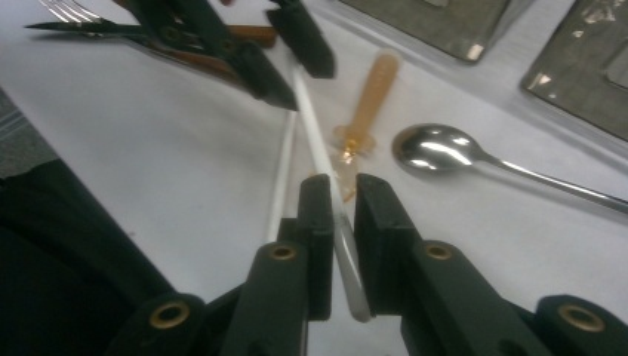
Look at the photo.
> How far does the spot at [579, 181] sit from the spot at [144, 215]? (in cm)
25.7
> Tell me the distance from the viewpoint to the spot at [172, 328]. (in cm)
5.2
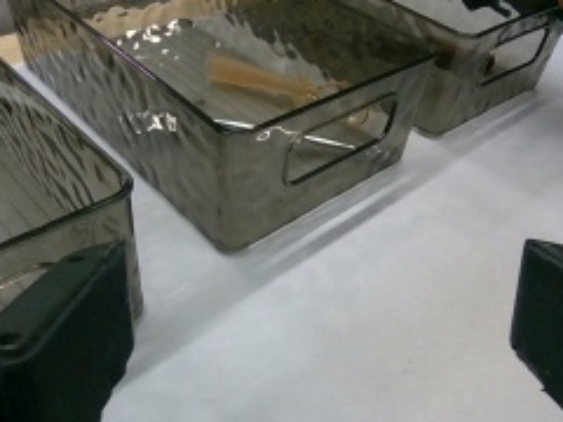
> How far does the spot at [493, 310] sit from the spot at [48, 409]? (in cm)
23.6
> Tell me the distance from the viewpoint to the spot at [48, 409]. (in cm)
6.3
